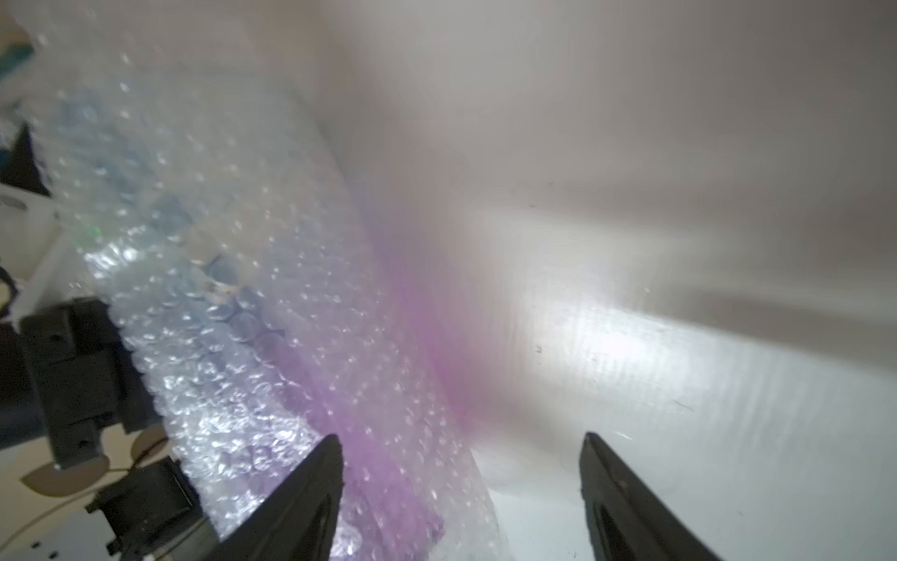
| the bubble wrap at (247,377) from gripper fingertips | 0.097m |
